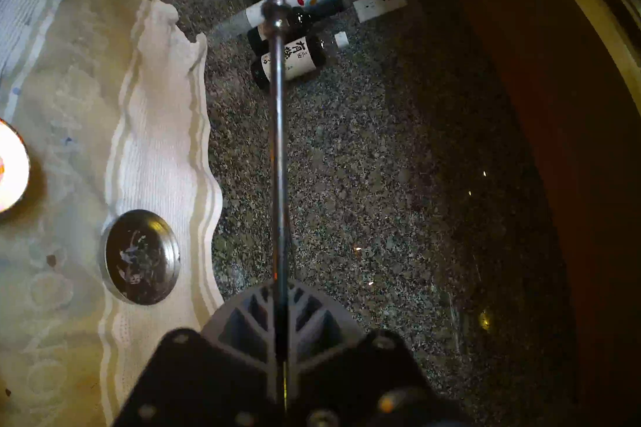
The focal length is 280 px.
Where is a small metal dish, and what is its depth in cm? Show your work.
Location: (142, 253)
Edges: (140, 209), (141, 304)
Apparent size = sqrt((141 - 140)^2 + (304 - 209)^2) = 95 px
Actual size ≈ 8.3 cm
Distance from the camera = focal length * actual size / apparent size = 280 * 8.3 / 95 = 24.5 cm
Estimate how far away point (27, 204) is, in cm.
16.4
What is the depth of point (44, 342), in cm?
15.4
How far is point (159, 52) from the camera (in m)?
0.318
